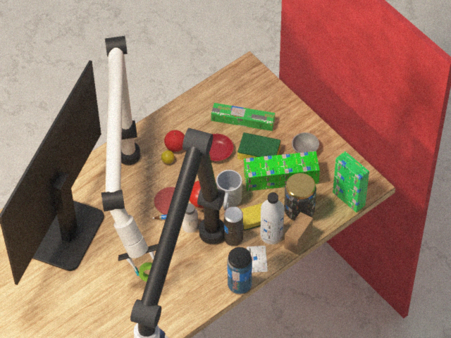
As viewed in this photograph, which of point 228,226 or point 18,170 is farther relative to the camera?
point 18,170

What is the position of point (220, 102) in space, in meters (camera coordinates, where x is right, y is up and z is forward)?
(-0.016, 0.203, 4.552)

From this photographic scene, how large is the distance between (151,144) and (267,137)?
34.9cm

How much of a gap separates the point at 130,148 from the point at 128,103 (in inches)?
6.63

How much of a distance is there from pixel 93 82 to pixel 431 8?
2.26m

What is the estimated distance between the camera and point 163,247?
12.191 ft

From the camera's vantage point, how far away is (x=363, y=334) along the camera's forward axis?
513.1 cm

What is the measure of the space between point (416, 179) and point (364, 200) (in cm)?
29.8

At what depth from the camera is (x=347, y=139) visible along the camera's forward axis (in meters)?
4.77

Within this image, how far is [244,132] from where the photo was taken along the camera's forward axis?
174.66 inches

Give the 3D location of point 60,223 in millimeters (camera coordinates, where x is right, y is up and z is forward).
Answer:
(-461, -153, 4183)

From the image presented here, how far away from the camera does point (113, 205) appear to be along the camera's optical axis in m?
3.95

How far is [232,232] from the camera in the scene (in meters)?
4.19

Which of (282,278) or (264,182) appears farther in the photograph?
(282,278)

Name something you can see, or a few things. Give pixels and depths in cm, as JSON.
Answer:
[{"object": "jar", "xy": [239, 270], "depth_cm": 405.6}]

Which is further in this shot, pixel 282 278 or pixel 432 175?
pixel 282 278

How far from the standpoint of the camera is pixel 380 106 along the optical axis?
447.2 centimetres

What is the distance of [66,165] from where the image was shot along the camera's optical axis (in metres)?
4.10
